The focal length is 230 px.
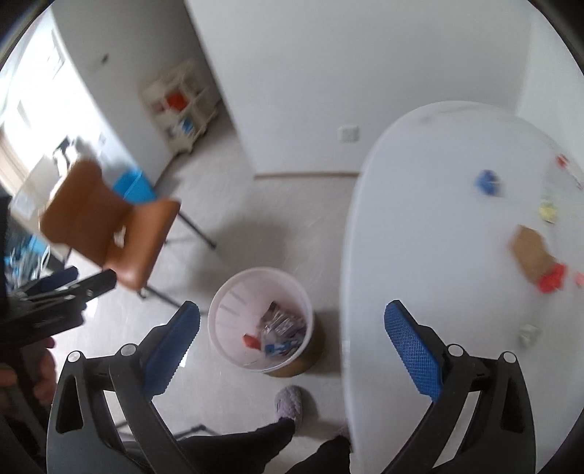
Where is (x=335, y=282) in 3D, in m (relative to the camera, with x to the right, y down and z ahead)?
(0.213, 0.201, 1.056)

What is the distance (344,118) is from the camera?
103.6 cm

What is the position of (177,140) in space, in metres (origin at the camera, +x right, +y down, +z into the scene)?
(-1.111, -0.979, 1.844)

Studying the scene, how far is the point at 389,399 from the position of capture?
187mm

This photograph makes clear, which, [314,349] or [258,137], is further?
[258,137]

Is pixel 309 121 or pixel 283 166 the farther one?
pixel 283 166

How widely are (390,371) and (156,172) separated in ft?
7.415

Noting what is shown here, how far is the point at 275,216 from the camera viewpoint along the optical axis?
1.331 m

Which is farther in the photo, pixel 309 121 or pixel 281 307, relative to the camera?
pixel 309 121

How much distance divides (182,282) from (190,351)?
0.422 m

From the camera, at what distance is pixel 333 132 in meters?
1.130

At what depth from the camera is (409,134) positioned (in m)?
0.402

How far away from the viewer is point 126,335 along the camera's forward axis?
42.89 inches

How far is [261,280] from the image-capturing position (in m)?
0.587

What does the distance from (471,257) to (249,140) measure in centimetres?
130.2

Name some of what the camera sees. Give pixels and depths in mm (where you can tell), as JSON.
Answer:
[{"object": "yellow scrap", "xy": [548, 212]}, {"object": "white table", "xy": [420, 226], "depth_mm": 290}, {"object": "blue scrap", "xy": [487, 182]}]

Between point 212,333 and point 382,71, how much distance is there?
3.930ft

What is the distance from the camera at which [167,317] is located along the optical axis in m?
1.117
